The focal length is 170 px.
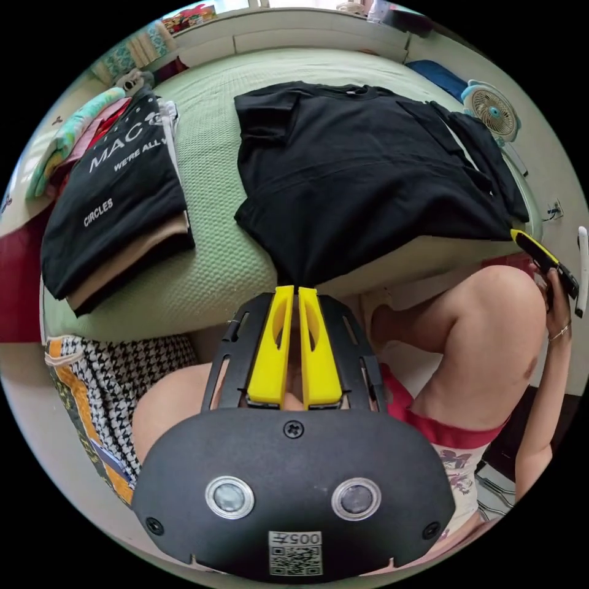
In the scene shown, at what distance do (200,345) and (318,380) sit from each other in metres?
0.805

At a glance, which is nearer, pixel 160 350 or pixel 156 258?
pixel 156 258

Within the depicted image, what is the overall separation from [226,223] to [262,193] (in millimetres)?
70

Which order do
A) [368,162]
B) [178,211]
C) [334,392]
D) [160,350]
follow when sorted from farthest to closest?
[160,350]
[368,162]
[178,211]
[334,392]

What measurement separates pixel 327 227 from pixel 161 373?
2.160 feet

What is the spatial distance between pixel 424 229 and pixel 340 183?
14.3cm

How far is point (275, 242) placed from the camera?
0.228 m

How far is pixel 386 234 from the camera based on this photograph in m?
0.211

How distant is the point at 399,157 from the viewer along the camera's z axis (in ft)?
0.707

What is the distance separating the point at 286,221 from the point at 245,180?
0.100m

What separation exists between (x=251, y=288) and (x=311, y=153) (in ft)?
0.788

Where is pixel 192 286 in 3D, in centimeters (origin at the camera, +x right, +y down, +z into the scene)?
(-15.9, -1.8, 23.5)

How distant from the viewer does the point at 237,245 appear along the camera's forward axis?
0.766 ft

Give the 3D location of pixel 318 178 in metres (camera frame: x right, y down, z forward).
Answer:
(0.033, -0.178, 0.220)

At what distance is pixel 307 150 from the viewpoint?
22.2cm

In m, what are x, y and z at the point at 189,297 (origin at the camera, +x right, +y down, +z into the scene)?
(-0.169, -0.002, 0.239)

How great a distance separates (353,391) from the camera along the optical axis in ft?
0.209

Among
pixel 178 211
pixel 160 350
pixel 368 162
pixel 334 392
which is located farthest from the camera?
pixel 160 350

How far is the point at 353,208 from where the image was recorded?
21.4 centimetres

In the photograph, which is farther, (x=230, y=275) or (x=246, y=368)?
(x=230, y=275)

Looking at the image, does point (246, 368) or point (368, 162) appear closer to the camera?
point (246, 368)

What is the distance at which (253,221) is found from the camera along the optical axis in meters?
0.220

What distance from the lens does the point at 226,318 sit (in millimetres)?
276
